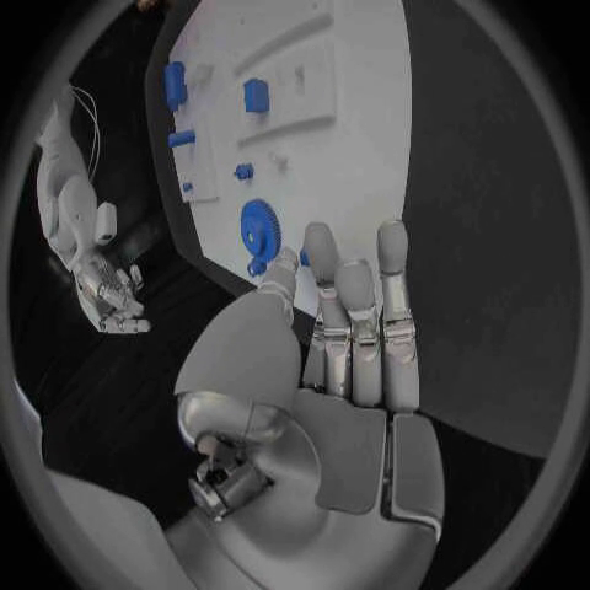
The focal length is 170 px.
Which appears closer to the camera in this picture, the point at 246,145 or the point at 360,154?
the point at 360,154

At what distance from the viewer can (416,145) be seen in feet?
0.246

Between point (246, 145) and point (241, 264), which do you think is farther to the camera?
point (241, 264)

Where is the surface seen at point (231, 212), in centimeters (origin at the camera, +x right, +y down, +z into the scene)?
(-9.4, -9.6, 21.9)

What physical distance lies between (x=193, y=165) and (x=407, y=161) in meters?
0.288

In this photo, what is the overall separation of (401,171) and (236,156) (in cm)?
17.2

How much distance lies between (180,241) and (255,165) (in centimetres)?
47.9

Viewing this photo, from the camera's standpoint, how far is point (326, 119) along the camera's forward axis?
9.8cm

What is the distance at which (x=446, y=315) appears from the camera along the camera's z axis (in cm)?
11.1

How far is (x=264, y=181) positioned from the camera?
0.525 feet

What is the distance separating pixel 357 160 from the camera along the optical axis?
0.335ft

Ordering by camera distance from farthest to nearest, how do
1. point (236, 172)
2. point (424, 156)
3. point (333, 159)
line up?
point (236, 172), point (333, 159), point (424, 156)

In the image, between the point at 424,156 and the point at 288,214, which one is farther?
the point at 288,214

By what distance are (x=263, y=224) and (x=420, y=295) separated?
0.534ft

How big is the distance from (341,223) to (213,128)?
0.191 meters

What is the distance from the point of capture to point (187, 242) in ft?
1.401

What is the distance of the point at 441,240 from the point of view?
9.2 cm

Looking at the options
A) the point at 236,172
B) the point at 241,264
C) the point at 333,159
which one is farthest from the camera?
the point at 241,264

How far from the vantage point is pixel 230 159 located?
0.171m

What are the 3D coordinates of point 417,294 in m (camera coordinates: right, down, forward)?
(0.103, -0.001, 0.123)

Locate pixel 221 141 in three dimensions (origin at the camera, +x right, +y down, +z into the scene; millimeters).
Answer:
(-93, -152, 164)

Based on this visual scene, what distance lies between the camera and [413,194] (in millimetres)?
92

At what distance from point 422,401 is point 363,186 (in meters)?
0.218
